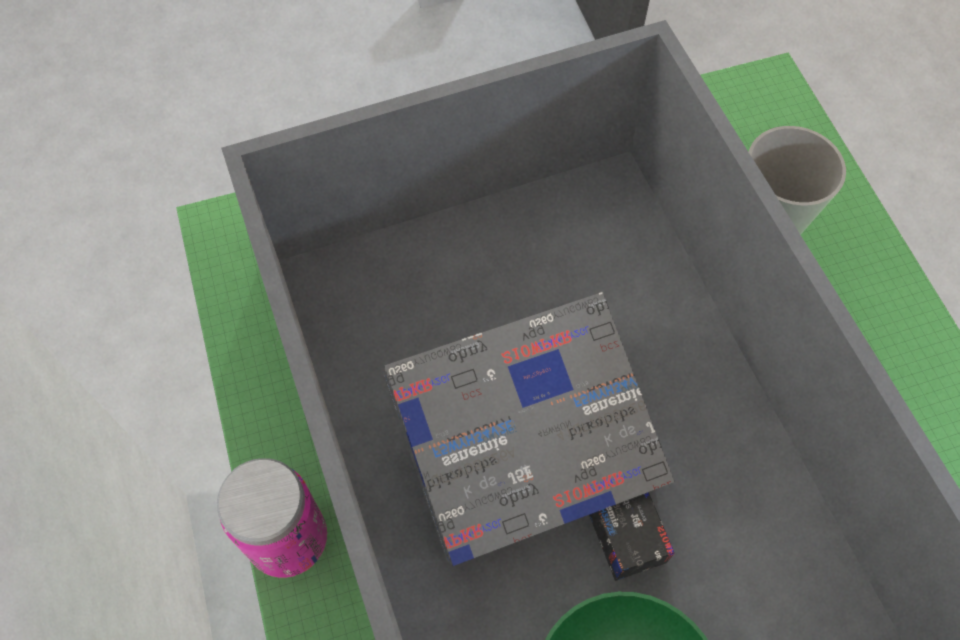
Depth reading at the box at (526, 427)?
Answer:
75 cm
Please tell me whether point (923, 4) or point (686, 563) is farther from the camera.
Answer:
point (923, 4)
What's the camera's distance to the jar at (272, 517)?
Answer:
68 cm
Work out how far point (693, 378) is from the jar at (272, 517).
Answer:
40 cm
